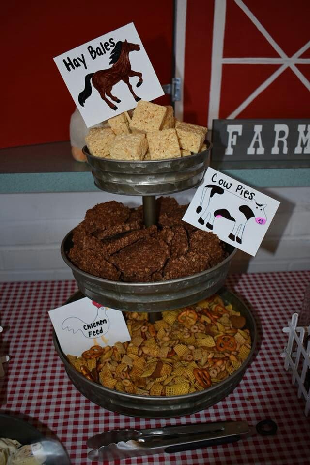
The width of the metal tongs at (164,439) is 49 millimetres.
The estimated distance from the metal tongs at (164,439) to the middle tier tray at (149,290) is 297 millimetres.
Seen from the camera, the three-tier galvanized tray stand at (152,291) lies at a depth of 1015 millimetres.
